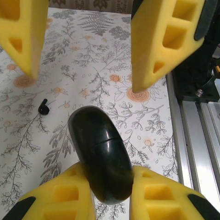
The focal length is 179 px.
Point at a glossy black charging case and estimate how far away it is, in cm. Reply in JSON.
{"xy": [100, 156], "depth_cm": 6.7}
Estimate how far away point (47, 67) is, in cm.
34.8
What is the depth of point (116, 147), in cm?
7.0
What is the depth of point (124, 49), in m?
0.401
